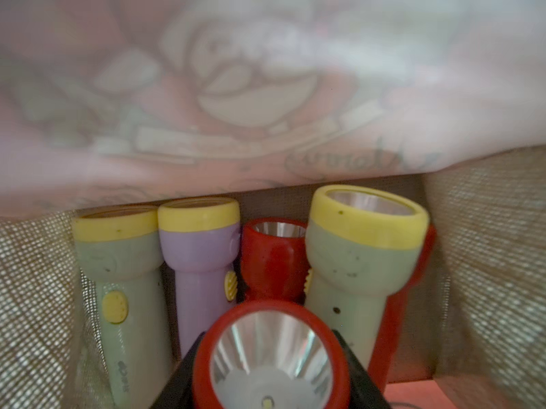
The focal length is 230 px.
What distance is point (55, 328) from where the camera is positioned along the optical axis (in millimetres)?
100

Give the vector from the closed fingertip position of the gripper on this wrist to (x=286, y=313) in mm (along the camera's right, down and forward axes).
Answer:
(6, -17, -15)

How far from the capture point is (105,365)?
0.131 metres

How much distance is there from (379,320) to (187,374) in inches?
3.17

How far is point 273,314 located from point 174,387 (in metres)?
0.034

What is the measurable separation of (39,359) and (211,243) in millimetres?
80

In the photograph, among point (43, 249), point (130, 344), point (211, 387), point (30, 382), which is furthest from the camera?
point (130, 344)

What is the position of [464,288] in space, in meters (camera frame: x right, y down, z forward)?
(0.083, 0.034, 0.100)

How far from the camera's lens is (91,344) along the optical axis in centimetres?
12.4

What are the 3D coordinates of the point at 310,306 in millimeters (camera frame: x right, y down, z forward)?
(17, 45, 107)

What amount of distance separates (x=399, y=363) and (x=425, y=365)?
0.063 feet

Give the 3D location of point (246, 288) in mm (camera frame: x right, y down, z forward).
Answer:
(-17, 49, 142)

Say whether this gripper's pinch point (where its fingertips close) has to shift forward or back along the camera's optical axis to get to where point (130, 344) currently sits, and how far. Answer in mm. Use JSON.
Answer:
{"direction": "forward", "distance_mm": 34}

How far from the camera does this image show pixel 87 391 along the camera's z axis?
11.2 centimetres

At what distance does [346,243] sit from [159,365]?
5.40 inches

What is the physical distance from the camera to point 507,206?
90 mm

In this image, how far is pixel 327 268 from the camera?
0.313ft

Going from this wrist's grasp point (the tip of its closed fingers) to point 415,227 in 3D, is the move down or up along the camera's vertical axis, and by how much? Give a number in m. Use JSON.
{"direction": "up", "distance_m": 0.044}

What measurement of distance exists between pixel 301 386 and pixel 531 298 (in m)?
0.083

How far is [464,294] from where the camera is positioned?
99 millimetres

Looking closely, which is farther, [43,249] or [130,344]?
[130,344]

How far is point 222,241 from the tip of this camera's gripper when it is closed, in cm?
5.0

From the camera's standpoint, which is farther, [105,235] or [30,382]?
[105,235]

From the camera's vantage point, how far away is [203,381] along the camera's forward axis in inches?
2.41

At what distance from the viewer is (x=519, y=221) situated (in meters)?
0.086

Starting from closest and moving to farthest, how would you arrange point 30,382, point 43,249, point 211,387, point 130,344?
point 211,387 < point 30,382 < point 43,249 < point 130,344
